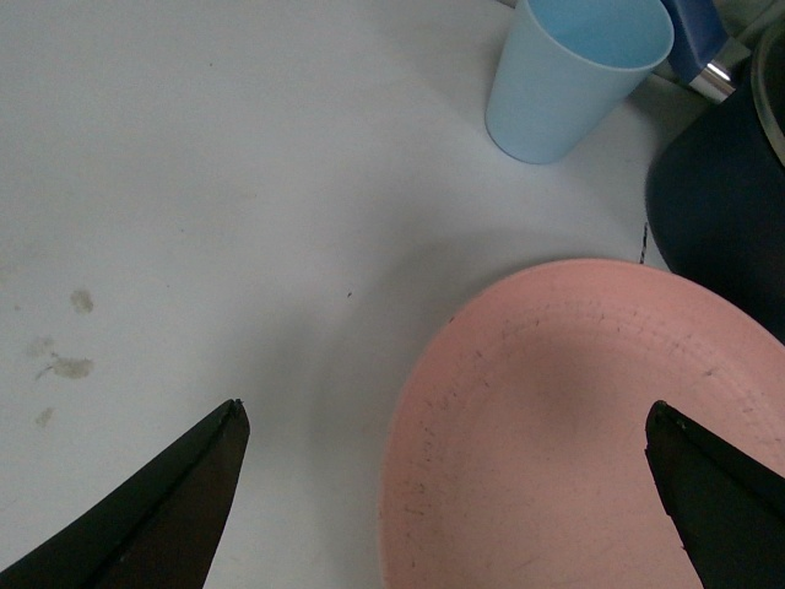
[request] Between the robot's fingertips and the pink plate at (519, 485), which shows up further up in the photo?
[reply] The robot's fingertips.
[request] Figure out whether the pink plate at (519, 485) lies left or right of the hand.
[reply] Right.
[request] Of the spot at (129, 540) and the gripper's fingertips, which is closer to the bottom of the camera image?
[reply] The spot at (129, 540).
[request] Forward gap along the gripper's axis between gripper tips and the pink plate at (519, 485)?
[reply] 69 mm.
